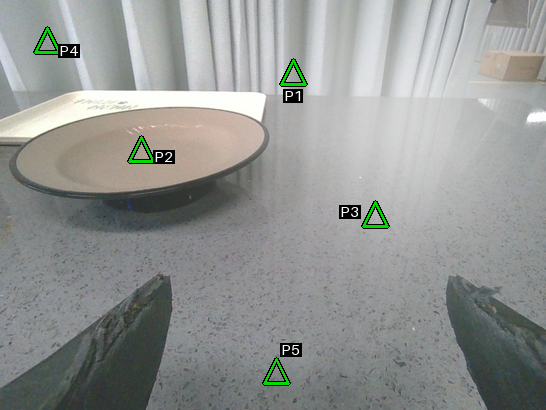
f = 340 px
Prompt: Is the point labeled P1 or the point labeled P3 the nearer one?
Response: the point labeled P3

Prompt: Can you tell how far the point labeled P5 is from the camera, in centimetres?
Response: ~17.3cm

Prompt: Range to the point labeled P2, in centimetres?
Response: ~38.4cm

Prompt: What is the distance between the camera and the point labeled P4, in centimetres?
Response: ~71.8cm

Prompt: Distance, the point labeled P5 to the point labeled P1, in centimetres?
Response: ~64.3cm

